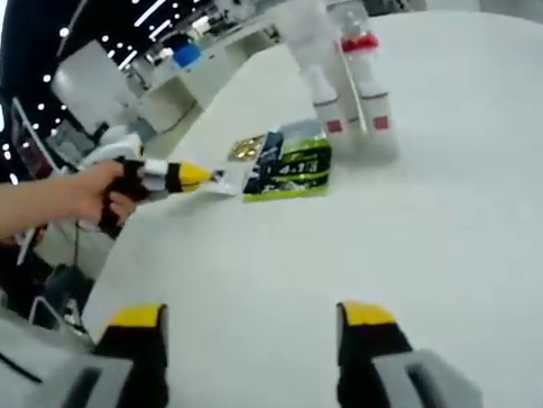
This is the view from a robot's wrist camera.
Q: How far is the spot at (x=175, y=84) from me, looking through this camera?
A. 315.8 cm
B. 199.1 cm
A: A
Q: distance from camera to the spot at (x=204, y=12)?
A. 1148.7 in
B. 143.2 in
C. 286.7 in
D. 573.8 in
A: B
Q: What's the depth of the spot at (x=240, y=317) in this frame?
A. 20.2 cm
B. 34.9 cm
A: A
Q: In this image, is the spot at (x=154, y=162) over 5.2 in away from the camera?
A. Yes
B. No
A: A
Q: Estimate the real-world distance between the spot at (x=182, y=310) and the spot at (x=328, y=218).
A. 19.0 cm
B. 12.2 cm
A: A
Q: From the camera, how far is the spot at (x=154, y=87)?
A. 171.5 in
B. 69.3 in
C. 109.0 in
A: C
